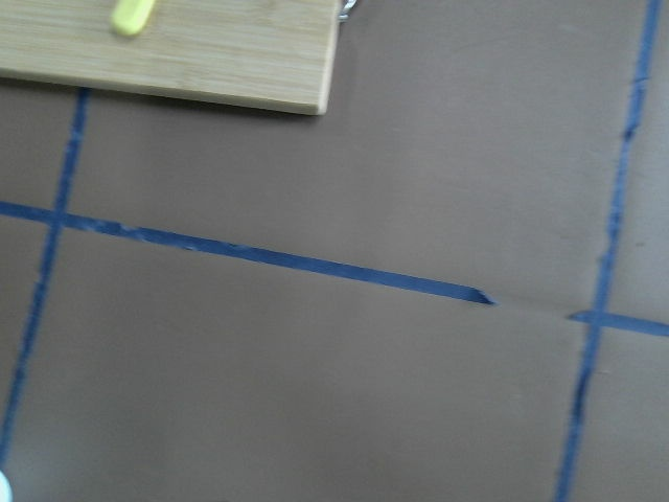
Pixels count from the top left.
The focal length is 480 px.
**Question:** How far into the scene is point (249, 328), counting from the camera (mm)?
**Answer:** 348

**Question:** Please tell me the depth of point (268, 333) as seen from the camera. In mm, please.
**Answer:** 348

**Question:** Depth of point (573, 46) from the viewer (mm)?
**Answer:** 357

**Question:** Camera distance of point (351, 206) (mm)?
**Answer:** 352

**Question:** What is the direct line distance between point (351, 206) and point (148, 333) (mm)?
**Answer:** 172

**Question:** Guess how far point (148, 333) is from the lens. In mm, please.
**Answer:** 347

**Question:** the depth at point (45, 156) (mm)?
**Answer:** 353

